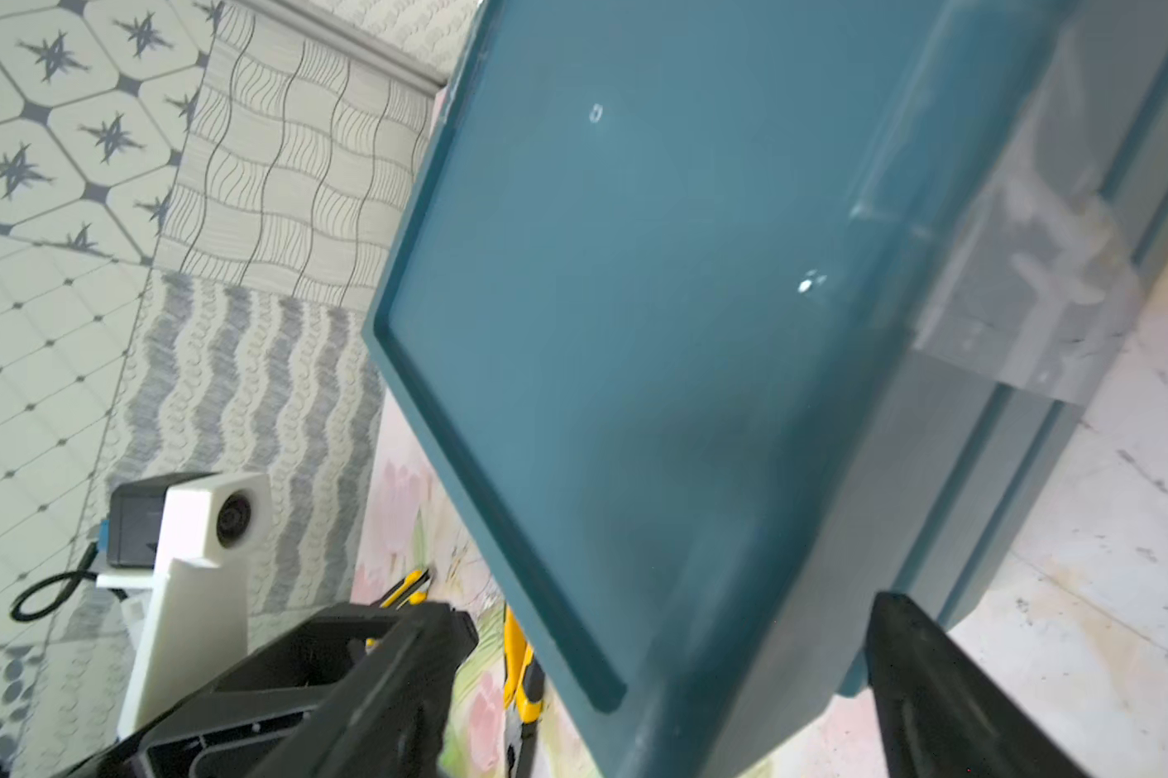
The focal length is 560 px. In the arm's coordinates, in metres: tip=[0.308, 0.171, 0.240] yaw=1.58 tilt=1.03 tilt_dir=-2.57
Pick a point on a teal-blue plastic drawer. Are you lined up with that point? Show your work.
Teal-blue plastic drawer: pixel (769, 23)
Spot straight below the gripper: (657, 631)
Error right in the image ≈ 0.032 m
Error up in the image ≈ 0.099 m
Image right, in the arm's axes = (cos(yaw), sin(yaw)) = (cos(1.58), sin(1.58)) = (-0.009, 1.000)
Image up, in the arm's axes = (-sin(yaw), cos(yaw)) = (-1.000, -0.009)
Move = error right × image right + error up × image up = 0.032 × (-0.009, 1.000) + 0.099 × (-1.000, -0.009) = (-0.099, 0.031) m
Target = tip + move = (0.308, 0.171) + (-0.099, 0.031) = (0.209, 0.202) m
Length of the move = √((-0.099)² + 0.031²) = 0.104 m
Lined up (within 0.02 m)? 0.104 ≥ 0.02, so no
